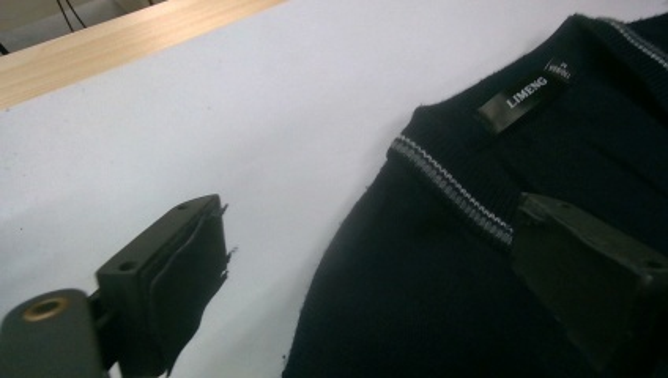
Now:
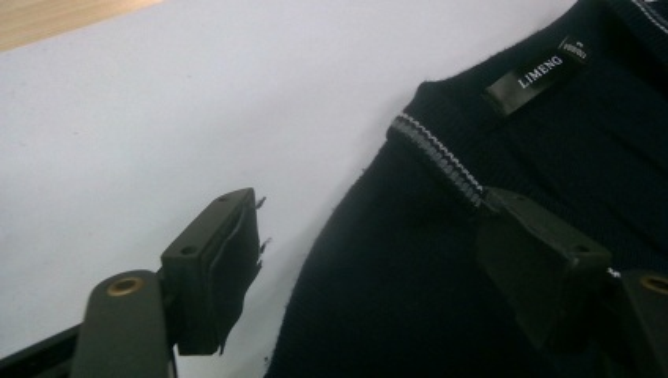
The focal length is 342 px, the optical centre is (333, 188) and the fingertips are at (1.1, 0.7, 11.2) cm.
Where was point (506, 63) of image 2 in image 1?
[495, 86]
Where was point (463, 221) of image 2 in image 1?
[458, 230]
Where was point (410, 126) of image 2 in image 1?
[407, 147]
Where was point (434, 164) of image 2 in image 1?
[429, 180]
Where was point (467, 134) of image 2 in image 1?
[459, 152]
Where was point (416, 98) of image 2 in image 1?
[412, 121]
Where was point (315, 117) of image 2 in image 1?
[322, 140]
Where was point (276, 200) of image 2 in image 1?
[287, 217]
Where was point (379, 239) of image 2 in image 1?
[382, 249]
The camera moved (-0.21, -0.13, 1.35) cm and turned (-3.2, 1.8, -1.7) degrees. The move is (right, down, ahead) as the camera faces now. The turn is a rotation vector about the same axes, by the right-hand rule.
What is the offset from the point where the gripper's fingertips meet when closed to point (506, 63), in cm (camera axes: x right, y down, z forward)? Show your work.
In image 1: (495, 86)
Lens distortion: small
Corrected for the turn = (495, 86) rotated by (3.2, -1.8, 1.7) degrees = (488, 71)
Disparity in x = 488 - 506 = -18 px
Pixels from centre = 488 - 333 = 155 px
Depth = (focal length * move right - pixels from centre * move ahead) / disparity = (342 * (-0.21) - 155 * 1.35) / (-18) = (-71.82 - 209.25) / (-18) = -281.07 / (-18) = 15.6 cm
Right of the camera = (x - centre x) * depth / focal length = (506 - 333) * 15.6 / 342 = 7.9 cm
Down from the camera = (y - centre y) * depth / focal length = (63 - 188) * 15.6 / 342 = -5.7 cm
Offset = (right, down, depth) - fingertips = (7.9, -5.7, 15.6) - (1.1, 0.7, 11.2) = (6.8, -6.4, 4.4) cm
Between the fingers? no
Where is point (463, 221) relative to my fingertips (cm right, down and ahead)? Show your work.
In image 1: (458, 230)
Lens distortion: small
Corrected for the turn = (458, 230) rotated by (3.2, -1.8, 1.7) degrees = (444, 214)
Disparity in x = 444 - 463 = -19 px
Pixels from centre = 444 - 333 = 111 px
Depth = (focal length * move right - pixels from centre * move ahead) / disparity = (342 * (-0.21) - 111 * 1.35) / (-19) = (-71.82 - 149.85) / (-19) = -221.67 / (-19) = 11.7 cm
Right of the camera = (x - centre x) * depth / focal length = (463 - 333) * 11.7 / 342 = 4.4 cm
Down from the camera = (y - centre y) * depth / focal length = (221 - 188) * 11.7 / 342 = 1.1 cm
Offset = (right, down, depth) - fingertips = (4.4, 1.1, 11.7) - (1.1, 0.7, 11.2) = (3.3, 0.4, 0.5) cm
Between the fingers? maybe
